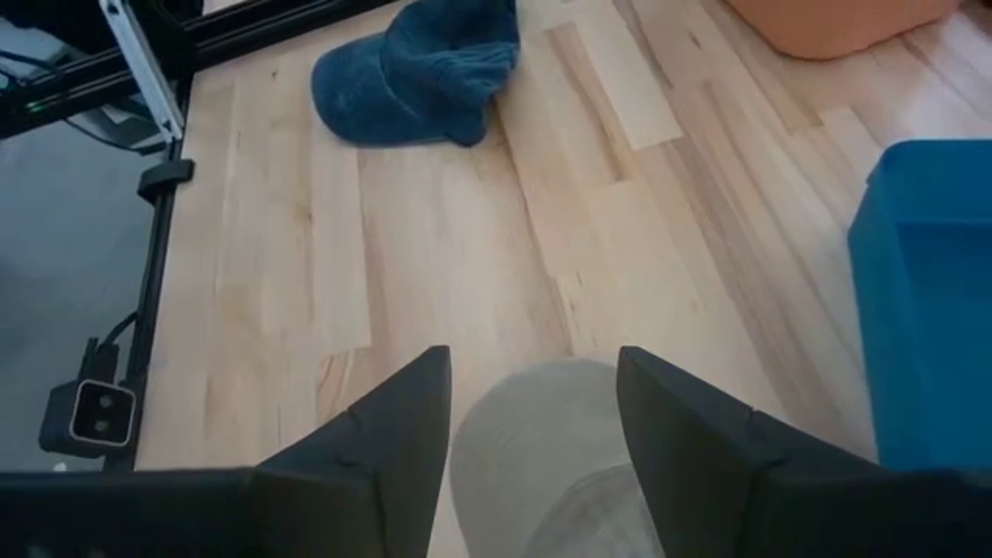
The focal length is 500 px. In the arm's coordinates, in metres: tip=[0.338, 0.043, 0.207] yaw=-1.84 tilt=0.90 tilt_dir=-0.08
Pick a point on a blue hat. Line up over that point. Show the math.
Blue hat: at (405, 84)
Spot straight below the gripper: (593, 481)
Error right in the picture ≈ -0.128 m
Error up in the picture ≈ 0.322 m
Picture right, in the arm's axes = (cos(yaw), sin(yaw)) = (cos(-1.84), sin(-1.84)) = (-0.266, -0.964)
Picture up, in the arm's axes = (-sin(yaw), cos(yaw)) = (0.964, -0.266)
Move = error right × picture right + error up × picture up = -0.128 × (-0.266, -0.964) + 0.322 × (0.964, -0.266) = (0.344, 0.038) m
New position = tip + move = (0.338, 0.043) + (0.344, 0.038) = (0.682, 0.081) m
Distance to move = √(0.344² + 0.038²) = 0.346 m
Lined up already (within 0.02 m)? 0.346 ≥ 0.02, so no
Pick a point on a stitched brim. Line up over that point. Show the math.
Stitched brim: at (363, 113)
Spot straight below the gripper: (593, 481)
Error right in the picture ≈ -0.175 m
Error up in the picture ≈ 0.317 m
Picture right, in the arm's axes = (cos(yaw), sin(yaw)) = (cos(-1.84), sin(-1.84)) = (-0.266, -0.964)
Picture up, in the arm's axes = (-sin(yaw), cos(yaw)) = (0.964, -0.266)
Move = error right × picture right + error up × picture up = -0.175 × (-0.266, -0.964) + 0.317 × (0.964, -0.266) = (0.352, 0.084) m
New position = tip + move = (0.338, 0.043) + (0.352, 0.084) = (0.690, 0.127) m
Distance to move = √(0.352² + 0.084²) = 0.362 m
Lined up already (within 0.02 m)? 0.362 ≥ 0.02, so no
